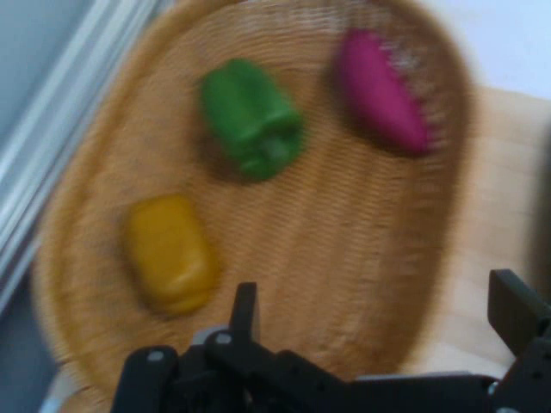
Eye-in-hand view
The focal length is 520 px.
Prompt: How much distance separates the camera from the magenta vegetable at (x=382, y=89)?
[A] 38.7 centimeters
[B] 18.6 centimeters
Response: [A]

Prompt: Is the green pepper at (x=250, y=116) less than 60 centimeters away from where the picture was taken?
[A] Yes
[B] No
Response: [A]

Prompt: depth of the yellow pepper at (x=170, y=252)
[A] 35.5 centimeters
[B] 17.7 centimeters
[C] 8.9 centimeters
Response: [A]

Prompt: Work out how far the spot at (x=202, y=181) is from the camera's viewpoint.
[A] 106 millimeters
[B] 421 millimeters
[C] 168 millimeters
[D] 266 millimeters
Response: [B]

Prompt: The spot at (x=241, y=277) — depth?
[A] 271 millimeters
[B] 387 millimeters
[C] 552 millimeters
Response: [B]

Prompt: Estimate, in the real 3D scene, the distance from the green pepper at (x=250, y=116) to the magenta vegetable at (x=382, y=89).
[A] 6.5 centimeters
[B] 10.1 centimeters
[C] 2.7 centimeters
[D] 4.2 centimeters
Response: [B]

